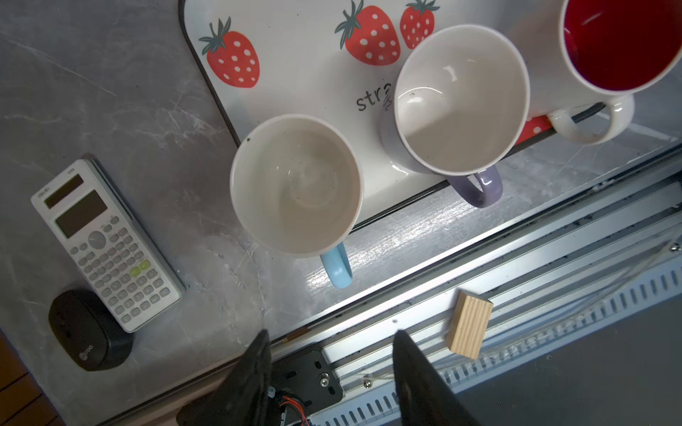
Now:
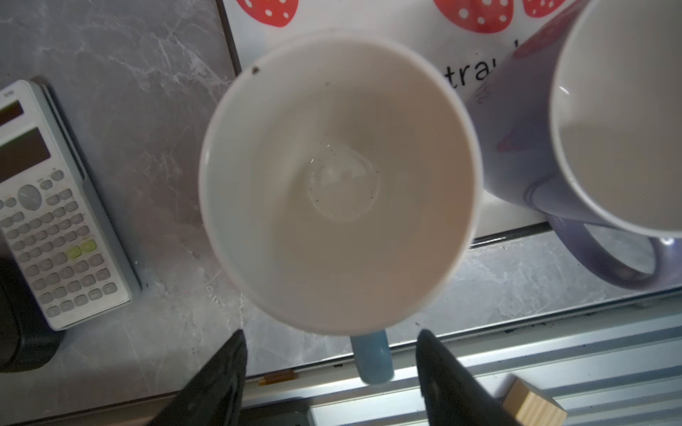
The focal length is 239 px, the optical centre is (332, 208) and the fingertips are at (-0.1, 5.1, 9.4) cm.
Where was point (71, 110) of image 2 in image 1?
[113, 173]
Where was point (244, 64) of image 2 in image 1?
[235, 126]
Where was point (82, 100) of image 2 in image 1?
[120, 164]
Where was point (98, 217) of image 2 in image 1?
[147, 243]
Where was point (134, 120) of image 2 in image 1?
[160, 170]
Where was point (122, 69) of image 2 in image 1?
[145, 137]
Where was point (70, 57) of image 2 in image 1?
[107, 136]
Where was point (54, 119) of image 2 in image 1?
[104, 181]
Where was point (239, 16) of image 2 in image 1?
[221, 86]
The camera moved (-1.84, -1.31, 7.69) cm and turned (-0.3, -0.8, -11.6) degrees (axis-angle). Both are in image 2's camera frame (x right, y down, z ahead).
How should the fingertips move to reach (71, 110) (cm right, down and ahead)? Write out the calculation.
Match in image 1: (113, 173)
Lens distortion: small
Corrected for the turn = (113, 173) rotated by (0.3, 0.8, 11.6) degrees = (130, 130)
Disparity in x = 130 - 71 = 59 px
Pixels from centre = 130 - 332 = -202 px
Depth = (focal length * move right - pixels from centre * move ahead) / disparity = (239 * (-1.84) - (-202) * 7.69) / 59 = (-439.76 - (-1553.38)) / 59 = 1113.62 / 59 = 18.9 cm
Right of the camera: about -20.7 cm
Down from the camera: about -7.2 cm
Offset = (right, down, depth) - fingertips = (-20.7, -7.2, 18.9) - (-0.1, 5.1, 9.4) = (-20.6, -12.3, 9.5) cm
Between the fingers? no
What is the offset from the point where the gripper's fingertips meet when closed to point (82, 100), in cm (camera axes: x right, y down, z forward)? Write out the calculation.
Match in image 1: (120, 164)
Lens distortion: small
Corrected for the turn = (120, 164) rotated by (0.3, 0.8, 11.6) degrees = (139, 122)
Disparity in x = 139 - 82 = 57 px
Pixels from centre = 139 - 332 = -193 px
Depth = (focal length * move right - pixels from centre * move ahead) / disparity = (239 * (-1.84) - (-193) * 7.69) / 57 = (-439.76 - (-1484.17)) / 57 = 1044.41 / 57 = 18.3 cm
Right of the camera: about -19.2 cm
Down from the camera: about -7.7 cm
Offset = (right, down, depth) - fingertips = (-19.2, -7.7, 18.3) - (-0.1, 5.1, 9.4) = (-19.1, -12.8, 8.9) cm
Between the fingers? no
